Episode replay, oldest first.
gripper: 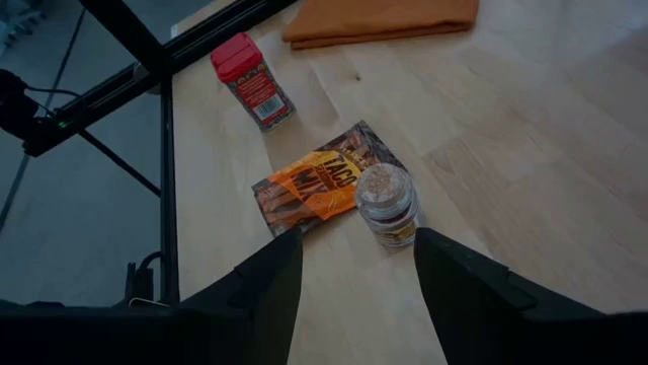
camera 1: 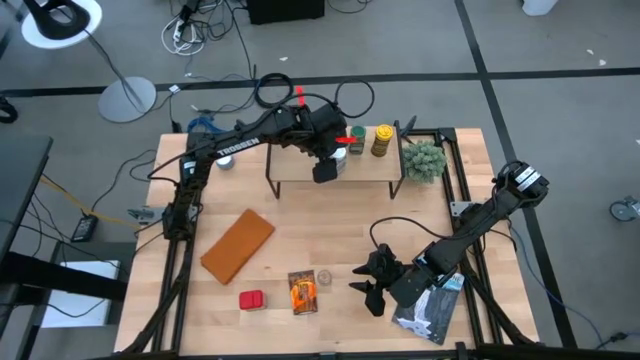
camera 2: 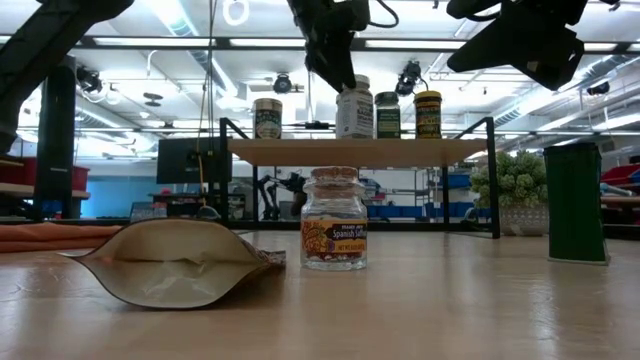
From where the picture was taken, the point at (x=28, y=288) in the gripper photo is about 162 cm away.
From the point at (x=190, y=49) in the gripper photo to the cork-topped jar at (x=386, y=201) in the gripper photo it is 47 cm.
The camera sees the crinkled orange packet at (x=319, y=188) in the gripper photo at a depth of 28 cm.
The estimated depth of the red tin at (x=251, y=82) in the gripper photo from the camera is 32 cm.
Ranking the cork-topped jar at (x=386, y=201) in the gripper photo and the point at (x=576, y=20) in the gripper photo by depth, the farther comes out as the point at (x=576, y=20) in the gripper photo.
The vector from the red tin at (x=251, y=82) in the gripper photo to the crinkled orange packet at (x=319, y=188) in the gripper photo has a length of 13 cm.
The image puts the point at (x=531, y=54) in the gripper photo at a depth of 29 cm.
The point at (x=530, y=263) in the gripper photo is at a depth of 21 cm.
